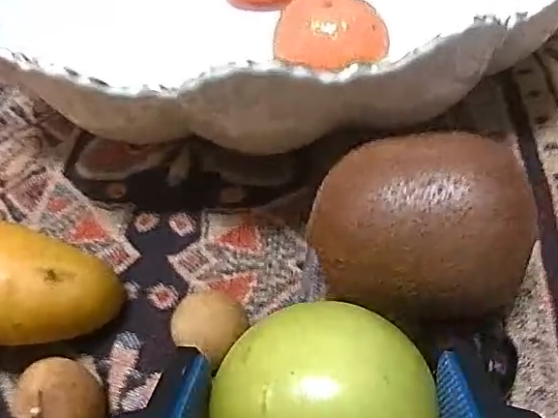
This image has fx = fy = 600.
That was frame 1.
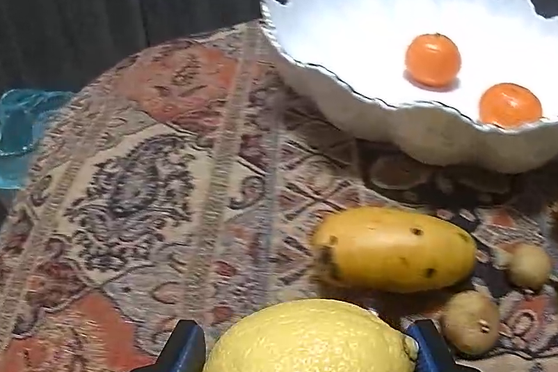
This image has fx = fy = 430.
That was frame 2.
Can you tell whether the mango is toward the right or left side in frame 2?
right
